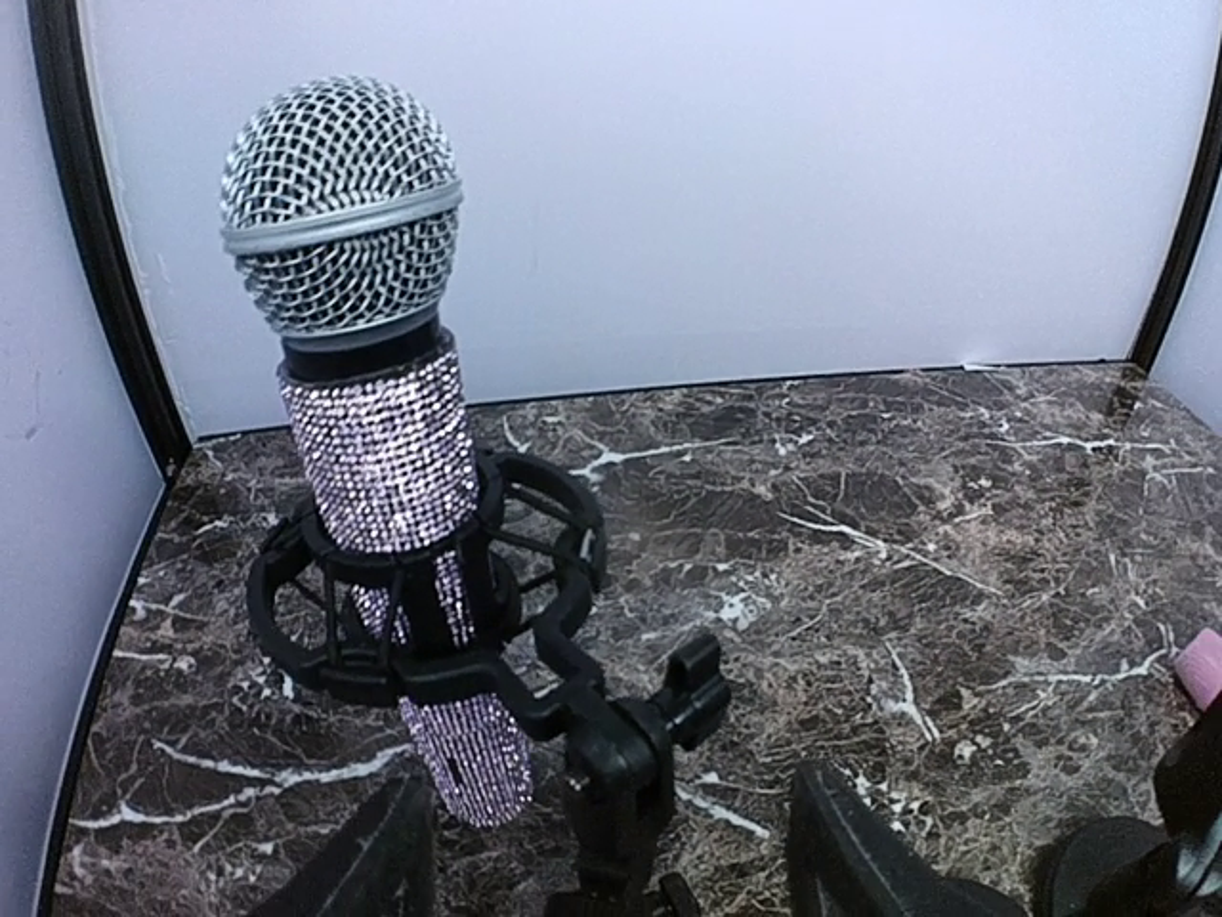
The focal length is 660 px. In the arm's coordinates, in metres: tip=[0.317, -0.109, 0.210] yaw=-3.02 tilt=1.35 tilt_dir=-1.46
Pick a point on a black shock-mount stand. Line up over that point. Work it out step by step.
Black shock-mount stand: pixel (621, 740)
Going straight down, the gripper lands at: (601, 888)
Gap right in the image ≈ 0.002 m
Gap up in the image ≈ 0.016 m
Image right, in the arm's axes = (cos(yaw), sin(yaw)) = (cos(-3.02), sin(-3.02)) = (-0.993, -0.121)
Image up, in the arm's axes = (-sin(yaw), cos(yaw)) = (0.121, -0.993)
Move = gap right * image right + gap up * image up = 0.002 * (-0.993, -0.121) + 0.016 * (0.121, -0.993) = (0.000, -0.016) m
Goal = tip + move = (0.317, -0.109) + (0.000, -0.016) = (0.317, -0.125) m
Distance to move = sqrt(0.000^2 + (-0.016)^2) = 0.016 m
Lined up already (within 0.02 m)? 0.016 < 0.02, so yes
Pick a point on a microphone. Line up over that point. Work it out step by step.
Microphone: pixel (340, 190)
Going straight down, the gripper lands at: (601, 888)
Gap right in the image ≈ -0.048 m
Gap up in the image ≈ 0.067 m
Image right, in the arm's axes = (cos(yaw), sin(yaw)) = (cos(-3.02), sin(-3.02)) = (-0.993, -0.121)
Image up, in the arm's axes = (-sin(yaw), cos(yaw)) = (0.121, -0.993)
Move = gap right * image right + gap up * image up = -0.048 * (-0.993, -0.121) + 0.067 * (0.121, -0.993) = (0.056, -0.061) m
Goal = tip + move = (0.317, -0.109) + (0.056, -0.061) = (0.373, -0.170) m
Distance to move = sqrt(0.056^2 + (-0.061)^2) = 0.083 m
Lined up already (within 0.02 m)? 0.083 >= 0.02, so no
